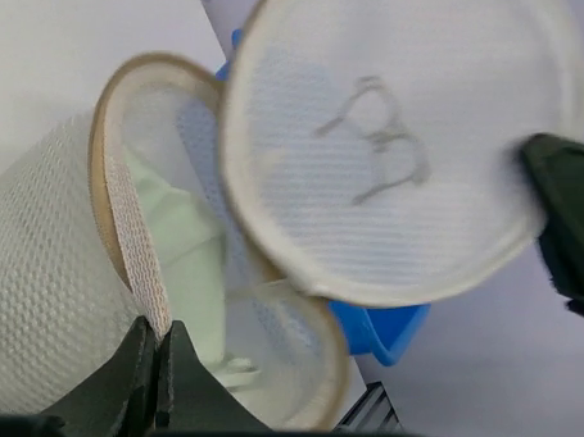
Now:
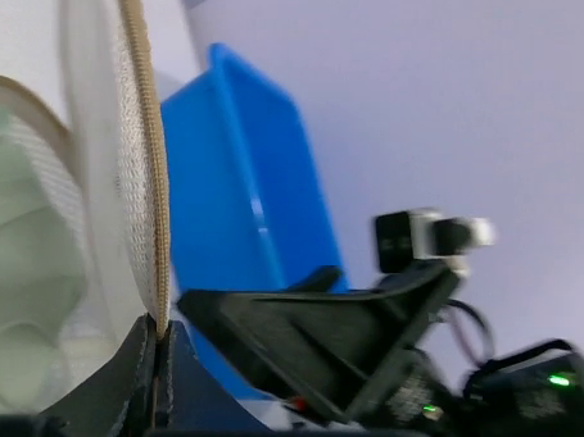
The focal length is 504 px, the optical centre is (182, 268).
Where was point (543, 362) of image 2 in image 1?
moved
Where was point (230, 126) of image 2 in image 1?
hidden
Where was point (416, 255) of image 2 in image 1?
hidden
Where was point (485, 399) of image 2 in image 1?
moved
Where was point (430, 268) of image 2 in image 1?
moved
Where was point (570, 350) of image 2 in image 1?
moved
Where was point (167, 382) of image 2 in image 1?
on the gripper
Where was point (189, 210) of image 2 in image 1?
hidden
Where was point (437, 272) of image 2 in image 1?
moved
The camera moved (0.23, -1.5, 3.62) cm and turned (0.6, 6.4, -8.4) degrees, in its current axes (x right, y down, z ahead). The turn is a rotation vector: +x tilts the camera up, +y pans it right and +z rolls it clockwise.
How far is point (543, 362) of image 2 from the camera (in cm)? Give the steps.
Match in image 1: it moved, so can't triangulate
Depth by eye ≈ 27.0 cm
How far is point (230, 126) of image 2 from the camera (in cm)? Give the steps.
Match in image 1: hidden, so can't triangulate
Depth by eye ≈ 48.5 cm
